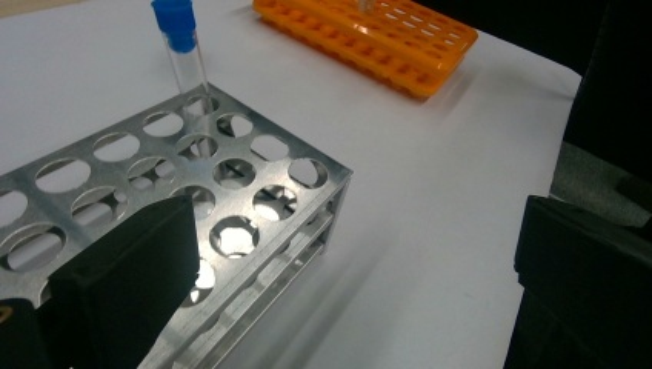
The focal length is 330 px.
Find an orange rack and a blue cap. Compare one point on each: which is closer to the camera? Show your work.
Orange rack: at (399, 42), depth ~ 32.6 cm
Blue cap: at (182, 22), depth ~ 14.0 cm
Compare the depths: 14.0 < 32.6
Answer: blue cap
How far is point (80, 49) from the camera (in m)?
0.305
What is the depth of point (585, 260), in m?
0.067
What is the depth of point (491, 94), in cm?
38.6
